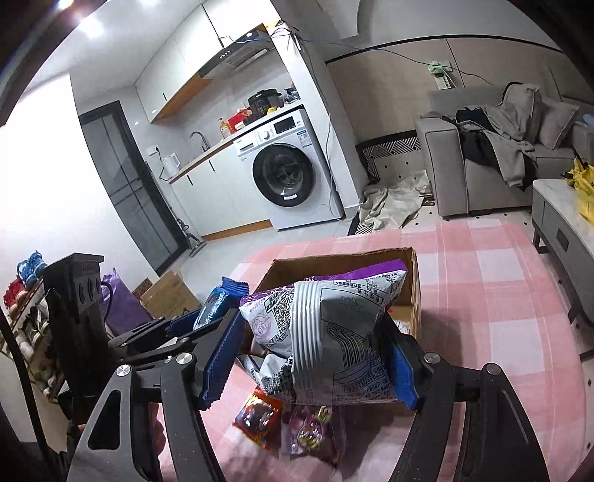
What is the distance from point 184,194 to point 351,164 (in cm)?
222.7

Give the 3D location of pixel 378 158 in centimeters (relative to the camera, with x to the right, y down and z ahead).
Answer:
(73.1, -101.1, 210.7)

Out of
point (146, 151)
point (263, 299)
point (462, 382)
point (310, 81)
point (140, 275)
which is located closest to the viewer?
point (462, 382)

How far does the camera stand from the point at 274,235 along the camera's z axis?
2.304 m

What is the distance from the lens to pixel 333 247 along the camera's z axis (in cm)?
60.1

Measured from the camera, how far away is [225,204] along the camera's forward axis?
8.315ft

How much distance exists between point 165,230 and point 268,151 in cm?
193.5

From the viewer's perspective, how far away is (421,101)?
5.146ft

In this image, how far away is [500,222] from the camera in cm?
38.5

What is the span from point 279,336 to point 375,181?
7.920 feet

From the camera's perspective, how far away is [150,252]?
246.0cm

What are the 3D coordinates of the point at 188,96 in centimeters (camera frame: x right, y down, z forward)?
(-156.3, -212.8, 215.4)

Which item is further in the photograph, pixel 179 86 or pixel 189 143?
pixel 189 143

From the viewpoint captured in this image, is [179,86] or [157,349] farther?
[179,86]

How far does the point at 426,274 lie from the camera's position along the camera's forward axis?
15.01 inches

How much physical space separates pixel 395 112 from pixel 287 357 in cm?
235.4

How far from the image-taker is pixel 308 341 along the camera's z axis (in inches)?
3.44

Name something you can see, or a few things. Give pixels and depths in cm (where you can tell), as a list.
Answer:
- red snack pack (257, 413): 23.7 cm
- purple-and-silver chip bag (334, 333): 8.9 cm
- purple candy pack (312, 432): 19.0 cm
- cardboard box (412, 292)
- blue cookie pack (219, 300)
- table (501, 296): 26.5 cm
